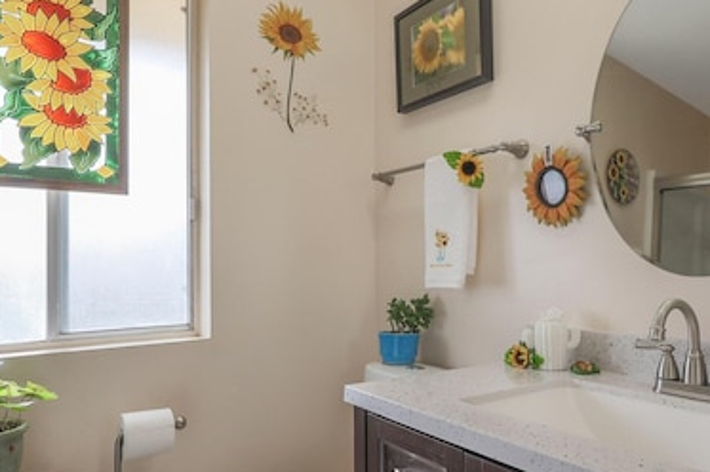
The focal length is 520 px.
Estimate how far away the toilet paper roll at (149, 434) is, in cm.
143.0
